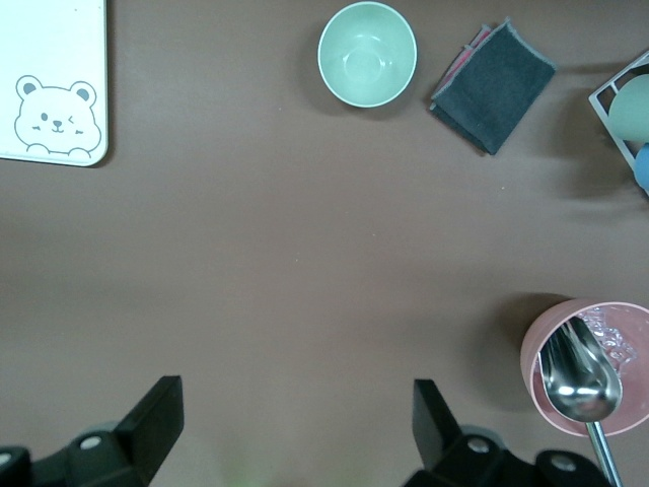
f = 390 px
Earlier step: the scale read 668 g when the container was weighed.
Question: Guess how far the metal spoon seen at (579,384) is from the lens. In cm, please.
Answer: approx. 53.6 cm

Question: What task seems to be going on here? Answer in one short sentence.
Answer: A robot gripper seems to be set up to handle or tidy household items on a table, but the exact task isn't clear.

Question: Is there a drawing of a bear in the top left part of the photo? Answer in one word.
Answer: Yes

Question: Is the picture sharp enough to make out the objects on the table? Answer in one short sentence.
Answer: Yes, the picture is fairly sharp and the objects are easy to make out.

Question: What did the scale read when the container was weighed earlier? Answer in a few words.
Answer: 668 g

